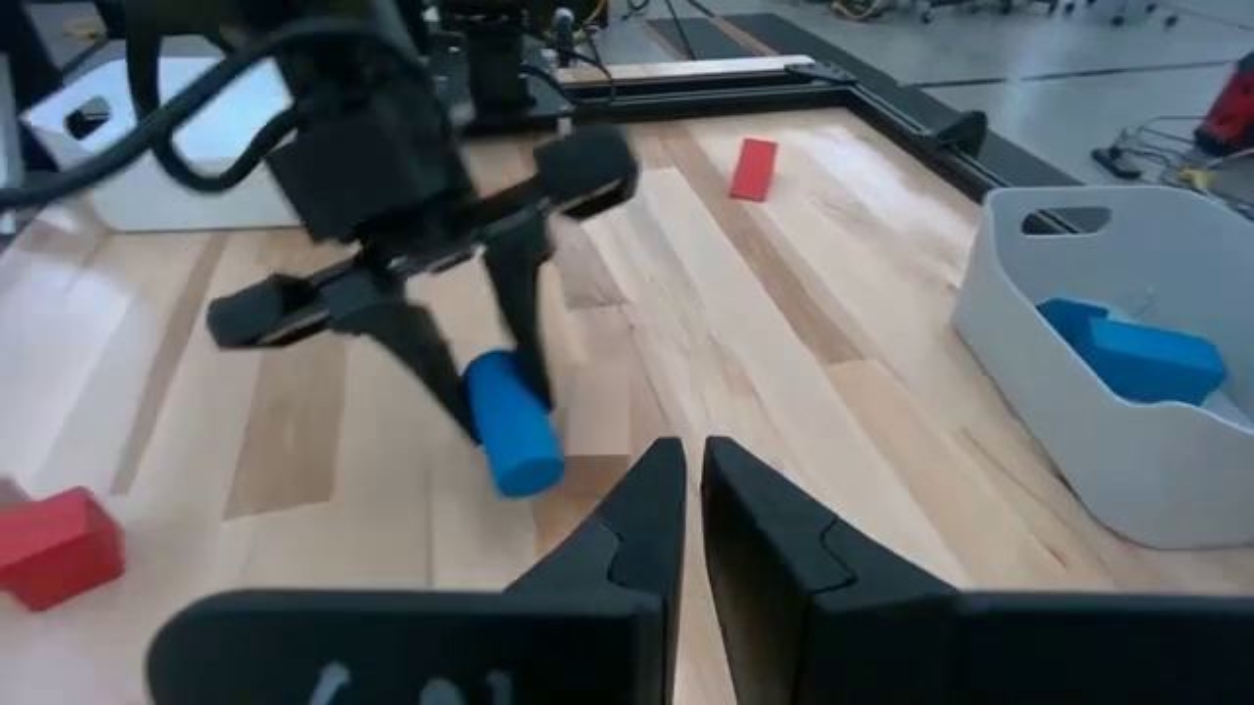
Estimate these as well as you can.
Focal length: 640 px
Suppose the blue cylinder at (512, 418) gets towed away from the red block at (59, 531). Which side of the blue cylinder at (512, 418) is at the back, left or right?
left
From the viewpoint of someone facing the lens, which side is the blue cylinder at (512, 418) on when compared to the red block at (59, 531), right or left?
left
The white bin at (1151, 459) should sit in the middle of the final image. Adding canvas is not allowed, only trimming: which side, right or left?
left
